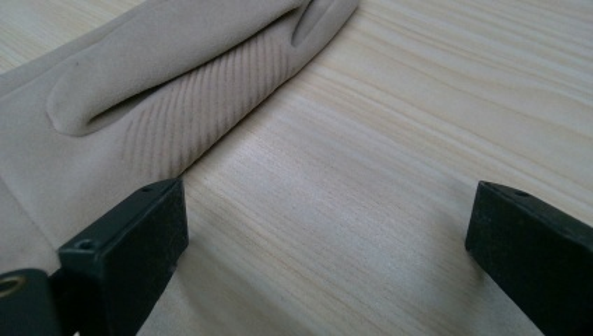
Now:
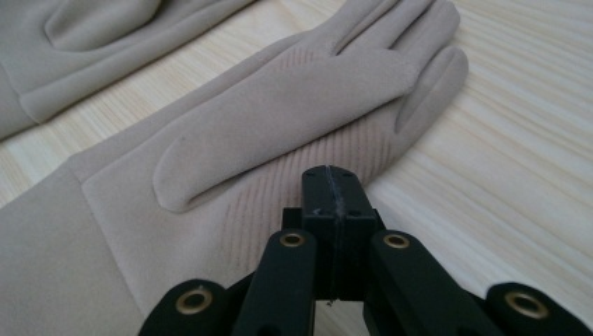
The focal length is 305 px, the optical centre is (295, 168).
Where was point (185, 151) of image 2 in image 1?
[78, 75]
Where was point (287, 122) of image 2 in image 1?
[185, 41]
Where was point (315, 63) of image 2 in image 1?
out of view
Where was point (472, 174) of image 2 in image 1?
[367, 78]
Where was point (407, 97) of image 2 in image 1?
[303, 15]
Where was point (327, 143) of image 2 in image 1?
[230, 59]
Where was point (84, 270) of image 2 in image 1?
out of view
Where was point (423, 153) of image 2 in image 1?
[322, 65]
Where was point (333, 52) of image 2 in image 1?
out of view
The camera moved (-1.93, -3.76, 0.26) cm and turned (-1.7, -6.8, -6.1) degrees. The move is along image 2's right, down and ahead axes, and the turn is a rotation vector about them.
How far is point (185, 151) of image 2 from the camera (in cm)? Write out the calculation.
Same point in image 1: (78, 75)
Lens distortion: small
Without the rotation = (78, 75) rotated by (1.7, 6.8, 6.1) degrees = (137, 53)
Disparity in y = 53 - 151 = -98 px
Pixels from centre = 53 - 168 = -115 px
Depth = (focal length · move down - pixels from centre · move ahead) / disparity = (305 · (-3.76) - (-115) · 0.26) / (-98) = (-1146.8 - (-29.9)) / (-98) = -1116.9 / (-98) = 11.4 cm
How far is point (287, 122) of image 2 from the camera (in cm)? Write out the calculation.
Same point in image 1: (185, 41)
Lens distortion: small
Without the rotation = (185, 41) rotated by (1.7, 6.8, 6.1) degrees = (237, 26)
Disparity in y = 26 - 122 = -96 px
Pixels from centre = 26 - 168 = -142 px
Depth = (focal length · move down - pixels from centre · move ahead) / disparity = (305 · (-3.76) - (-142) · 0.26) / (-96) = (-1146.8 - (-36.92)) / (-96) = -1109.88 / (-96) = 11.6 cm
